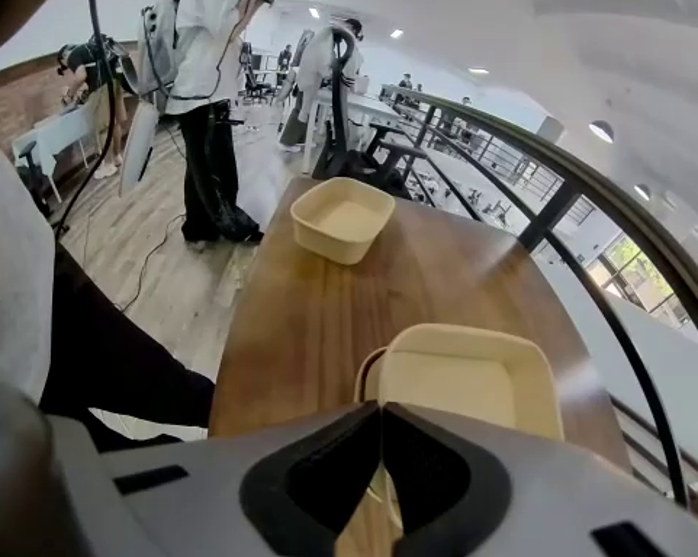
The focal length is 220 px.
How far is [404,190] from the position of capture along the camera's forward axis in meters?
1.26

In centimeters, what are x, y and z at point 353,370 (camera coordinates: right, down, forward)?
(0.3, 8.7, 19.8)

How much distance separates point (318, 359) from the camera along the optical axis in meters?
0.20

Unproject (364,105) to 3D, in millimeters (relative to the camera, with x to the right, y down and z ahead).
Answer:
(99, -1574, 1734)

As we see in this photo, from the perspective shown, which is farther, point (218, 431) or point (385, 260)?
point (385, 260)

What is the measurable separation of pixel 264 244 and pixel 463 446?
0.973 feet

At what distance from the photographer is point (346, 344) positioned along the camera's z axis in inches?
8.50

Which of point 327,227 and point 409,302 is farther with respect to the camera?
point 327,227

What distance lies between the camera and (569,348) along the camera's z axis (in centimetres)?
27.1

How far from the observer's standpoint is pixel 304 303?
9.42 inches

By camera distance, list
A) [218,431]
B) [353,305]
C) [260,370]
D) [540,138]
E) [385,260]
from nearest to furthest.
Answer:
[218,431] → [260,370] → [353,305] → [385,260] → [540,138]

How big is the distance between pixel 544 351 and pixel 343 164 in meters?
1.14

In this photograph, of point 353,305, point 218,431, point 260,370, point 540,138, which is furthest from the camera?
point 540,138

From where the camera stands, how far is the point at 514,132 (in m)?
0.64

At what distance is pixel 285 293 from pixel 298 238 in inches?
3.33

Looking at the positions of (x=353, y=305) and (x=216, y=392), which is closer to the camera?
(x=216, y=392)

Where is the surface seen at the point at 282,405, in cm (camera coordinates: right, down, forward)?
(-5.9, 10.5, 16.5)

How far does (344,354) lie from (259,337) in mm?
85

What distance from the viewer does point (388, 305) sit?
26.1 cm

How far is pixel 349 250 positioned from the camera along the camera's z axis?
275mm

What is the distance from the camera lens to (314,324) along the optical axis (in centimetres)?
22.5

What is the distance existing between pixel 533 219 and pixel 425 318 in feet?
2.20

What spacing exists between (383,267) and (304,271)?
10.9cm
